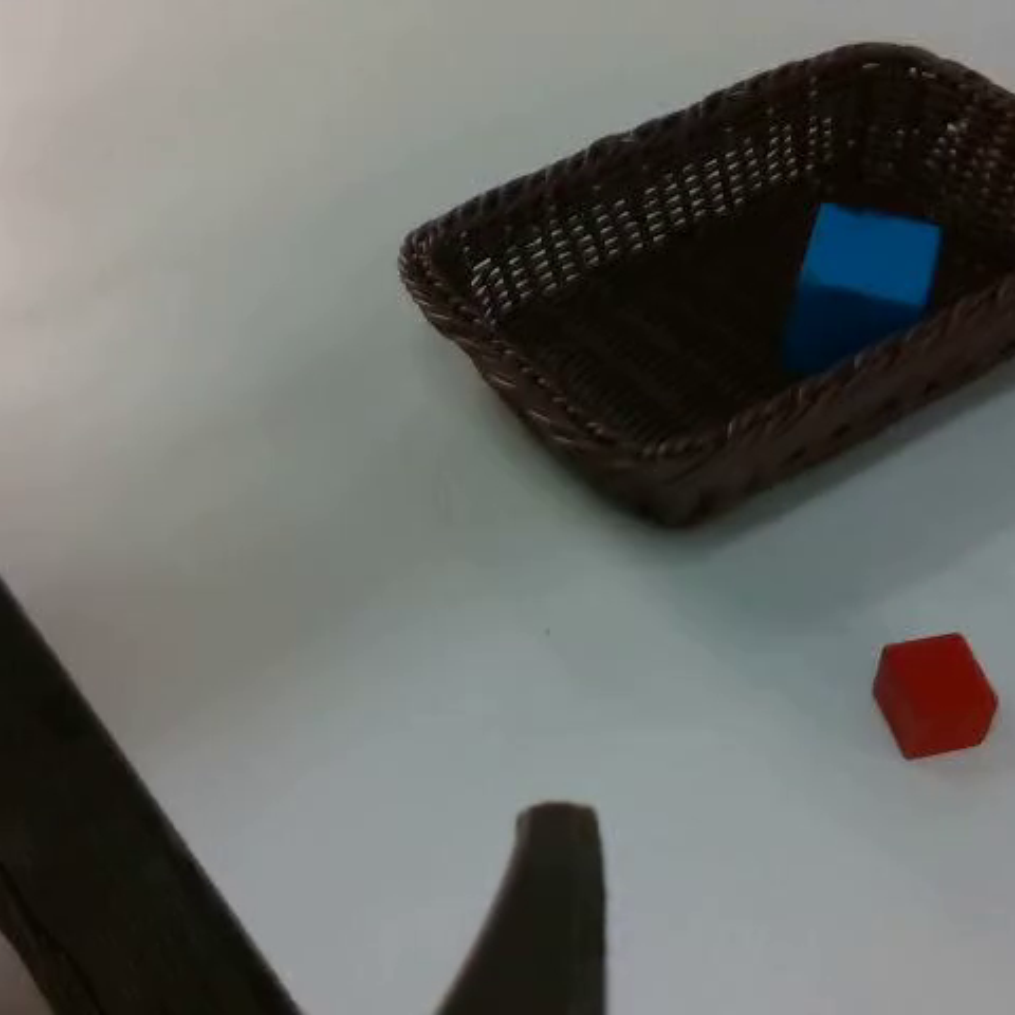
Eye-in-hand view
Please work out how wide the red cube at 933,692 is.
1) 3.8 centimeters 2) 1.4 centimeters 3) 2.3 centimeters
1
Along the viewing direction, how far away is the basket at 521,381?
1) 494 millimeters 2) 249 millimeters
1
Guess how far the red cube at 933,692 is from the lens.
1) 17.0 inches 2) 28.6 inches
1
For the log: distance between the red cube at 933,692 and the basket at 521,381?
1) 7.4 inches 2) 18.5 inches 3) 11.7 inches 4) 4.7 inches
1
